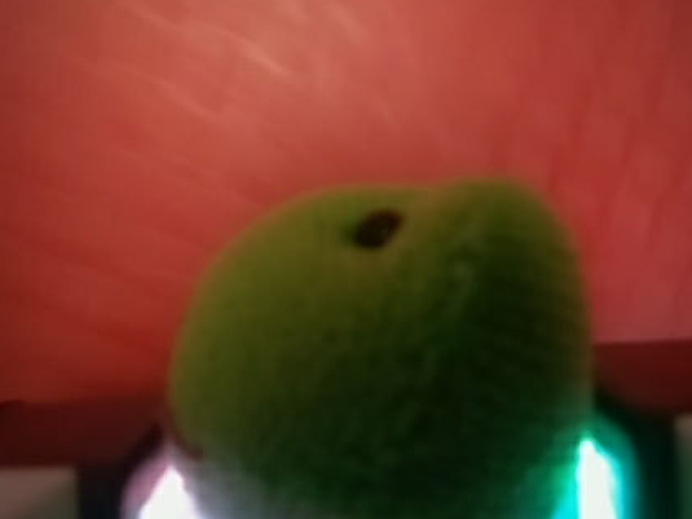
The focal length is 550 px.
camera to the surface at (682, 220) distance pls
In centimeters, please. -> Roughly 8.4 cm.
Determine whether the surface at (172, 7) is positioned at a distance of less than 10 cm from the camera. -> Yes
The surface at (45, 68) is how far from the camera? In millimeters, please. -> Roughly 80 mm from the viewpoint.
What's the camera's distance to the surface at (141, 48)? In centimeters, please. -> Around 8.0 cm.
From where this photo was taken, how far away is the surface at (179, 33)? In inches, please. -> Roughly 3.1 in from the viewpoint.
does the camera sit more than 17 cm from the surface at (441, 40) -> No
